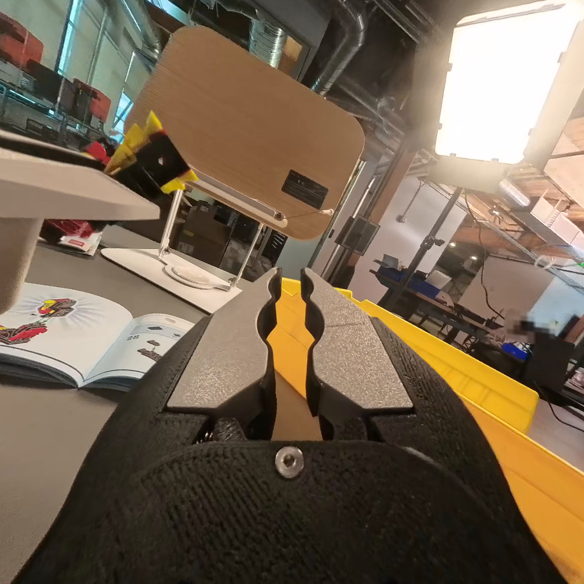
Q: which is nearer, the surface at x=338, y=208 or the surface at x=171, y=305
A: The surface at x=171, y=305
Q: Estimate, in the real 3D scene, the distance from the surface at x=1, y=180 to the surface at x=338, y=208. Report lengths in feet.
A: Around 14.5 ft
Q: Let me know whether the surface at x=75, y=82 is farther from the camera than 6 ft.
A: Yes
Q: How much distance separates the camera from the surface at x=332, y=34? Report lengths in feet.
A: Around 8.1 ft
